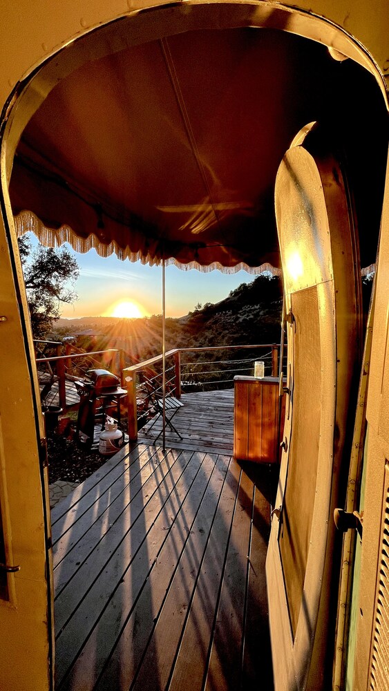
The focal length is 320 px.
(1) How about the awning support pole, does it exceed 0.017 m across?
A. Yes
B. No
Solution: A
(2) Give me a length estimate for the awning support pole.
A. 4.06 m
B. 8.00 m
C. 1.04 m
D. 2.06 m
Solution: D
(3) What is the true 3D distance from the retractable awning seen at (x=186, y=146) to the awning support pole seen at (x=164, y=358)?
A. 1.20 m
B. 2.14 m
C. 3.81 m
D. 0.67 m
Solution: B
